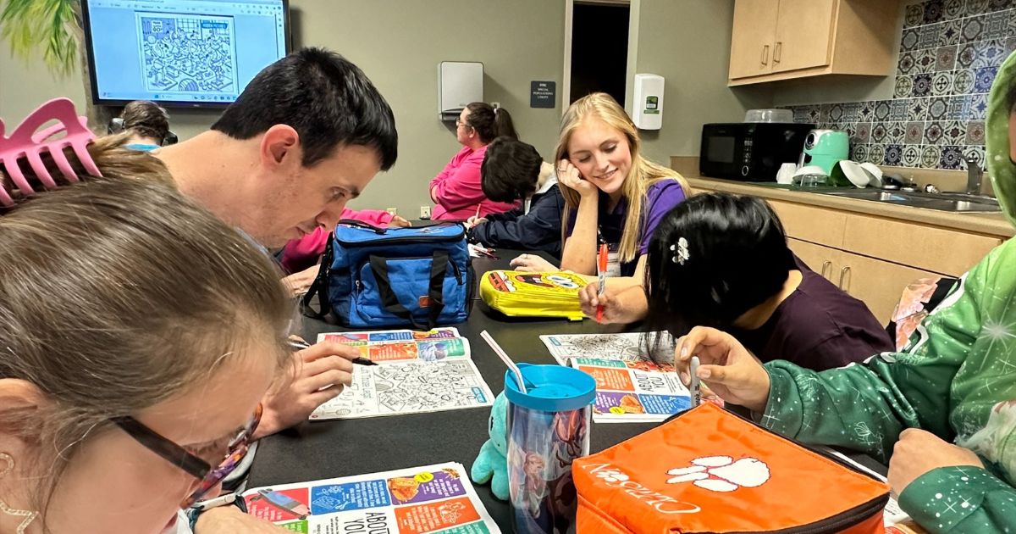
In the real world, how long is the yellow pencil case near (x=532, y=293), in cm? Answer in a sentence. Tip to tip, the yellow pencil case near (x=532, y=293) measures about 18.5 cm.
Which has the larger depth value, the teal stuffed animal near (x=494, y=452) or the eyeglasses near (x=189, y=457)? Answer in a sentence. Of the teal stuffed animal near (x=494, y=452) and the eyeglasses near (x=189, y=457), the one with the larger depth is the teal stuffed animal.
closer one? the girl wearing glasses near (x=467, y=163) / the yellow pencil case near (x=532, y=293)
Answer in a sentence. Out of the girl wearing glasses near (x=467, y=163) and the yellow pencil case near (x=532, y=293), closest to the camera is the yellow pencil case.
